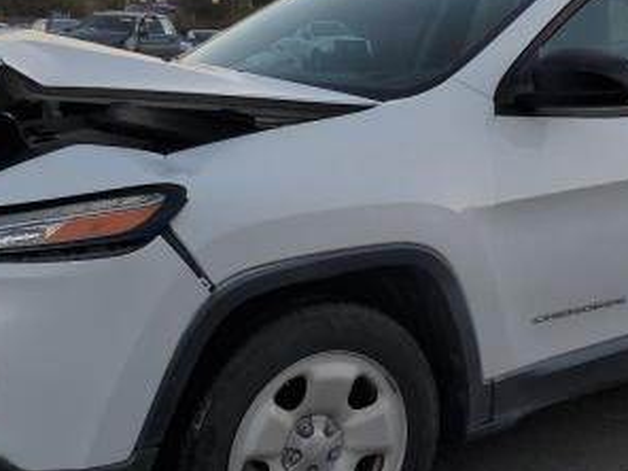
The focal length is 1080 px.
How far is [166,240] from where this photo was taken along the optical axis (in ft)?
7.98

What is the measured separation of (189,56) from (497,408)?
1.92m

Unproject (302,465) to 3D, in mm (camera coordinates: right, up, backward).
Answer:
(-28, -582, -2743)

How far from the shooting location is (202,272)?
247 cm

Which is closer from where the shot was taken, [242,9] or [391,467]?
[391,467]

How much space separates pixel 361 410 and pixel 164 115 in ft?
2.95

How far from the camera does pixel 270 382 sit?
2628 millimetres

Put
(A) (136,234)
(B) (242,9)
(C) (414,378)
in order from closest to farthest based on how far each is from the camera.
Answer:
1. (A) (136,234)
2. (C) (414,378)
3. (B) (242,9)

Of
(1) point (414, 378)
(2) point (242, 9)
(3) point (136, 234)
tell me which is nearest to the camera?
(3) point (136, 234)

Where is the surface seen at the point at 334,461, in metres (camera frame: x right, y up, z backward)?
(0.05, -0.58, -2.79)

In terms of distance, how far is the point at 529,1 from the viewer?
320 centimetres

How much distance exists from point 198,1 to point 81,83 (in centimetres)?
6138

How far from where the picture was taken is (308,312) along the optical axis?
268cm

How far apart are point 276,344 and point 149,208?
461 mm

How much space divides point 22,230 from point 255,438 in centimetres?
74

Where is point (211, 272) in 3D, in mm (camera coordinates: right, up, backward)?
(-233, -85, -2486)

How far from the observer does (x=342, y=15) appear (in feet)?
12.2

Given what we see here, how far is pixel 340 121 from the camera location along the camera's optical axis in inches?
109

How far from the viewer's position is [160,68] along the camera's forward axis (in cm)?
280

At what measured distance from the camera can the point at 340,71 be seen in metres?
3.33

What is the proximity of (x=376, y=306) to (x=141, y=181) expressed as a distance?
801mm

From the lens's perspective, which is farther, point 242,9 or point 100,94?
point 242,9
